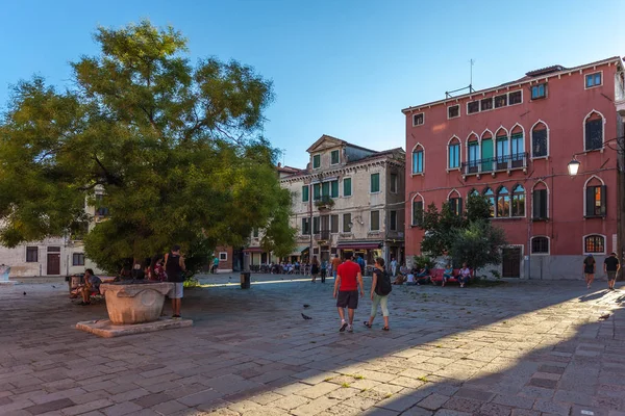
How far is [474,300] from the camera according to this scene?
1490 centimetres

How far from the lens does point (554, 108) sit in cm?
2730

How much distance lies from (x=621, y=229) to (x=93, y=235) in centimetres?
2645

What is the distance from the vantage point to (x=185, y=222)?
1077 centimetres

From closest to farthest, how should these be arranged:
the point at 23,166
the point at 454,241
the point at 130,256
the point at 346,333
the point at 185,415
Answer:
the point at 185,415 → the point at 346,333 → the point at 23,166 → the point at 130,256 → the point at 454,241

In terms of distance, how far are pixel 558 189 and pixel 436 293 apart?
14125mm

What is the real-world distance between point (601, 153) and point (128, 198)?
25.3 metres

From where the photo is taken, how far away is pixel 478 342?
7.45 m

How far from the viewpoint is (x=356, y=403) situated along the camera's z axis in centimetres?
448

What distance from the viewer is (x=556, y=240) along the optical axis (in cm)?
2689

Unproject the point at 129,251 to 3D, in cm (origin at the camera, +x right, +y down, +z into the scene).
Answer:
(-477, 113, 1208)

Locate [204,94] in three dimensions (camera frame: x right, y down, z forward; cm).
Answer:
(-302, -319, 1295)

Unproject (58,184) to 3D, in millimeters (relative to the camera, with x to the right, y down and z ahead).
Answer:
(-5765, -533, 10523)

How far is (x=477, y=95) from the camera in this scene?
3044cm

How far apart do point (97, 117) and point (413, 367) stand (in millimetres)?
9532

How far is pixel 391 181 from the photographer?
36312 mm

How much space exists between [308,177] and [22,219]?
33.2 m

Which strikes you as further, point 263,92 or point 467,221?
point 467,221

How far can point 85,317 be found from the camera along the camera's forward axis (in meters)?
10.9

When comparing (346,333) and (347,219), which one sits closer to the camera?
(346,333)

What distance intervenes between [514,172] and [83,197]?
25.4 m

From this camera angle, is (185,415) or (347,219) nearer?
(185,415)

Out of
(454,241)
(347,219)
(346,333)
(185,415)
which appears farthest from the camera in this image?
(347,219)
